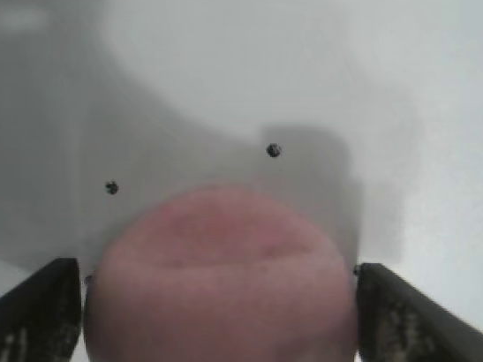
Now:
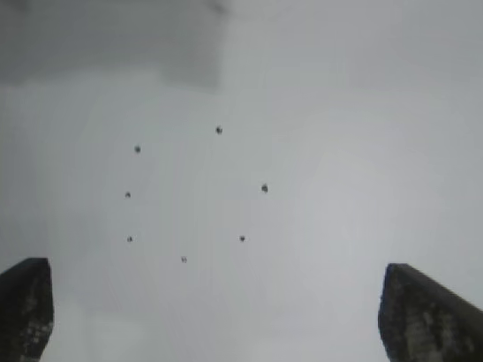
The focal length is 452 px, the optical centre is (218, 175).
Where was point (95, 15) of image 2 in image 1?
out of view
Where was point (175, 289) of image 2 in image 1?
out of view
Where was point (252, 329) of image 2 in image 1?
out of view
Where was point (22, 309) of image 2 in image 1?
on the gripper
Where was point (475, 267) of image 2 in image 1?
out of view
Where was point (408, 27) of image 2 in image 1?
out of view
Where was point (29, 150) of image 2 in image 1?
out of view
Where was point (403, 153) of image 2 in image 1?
out of view
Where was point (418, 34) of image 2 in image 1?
out of view
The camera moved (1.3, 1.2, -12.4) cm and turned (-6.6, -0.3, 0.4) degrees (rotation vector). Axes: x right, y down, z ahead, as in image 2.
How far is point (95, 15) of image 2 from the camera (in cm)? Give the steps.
Match in image 1: out of view, so can't triangulate
Estimated depth ≈ 24.8 cm
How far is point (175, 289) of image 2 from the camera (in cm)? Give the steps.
Match in image 1: out of view, so can't triangulate
Estimated depth ≈ 28.9 cm
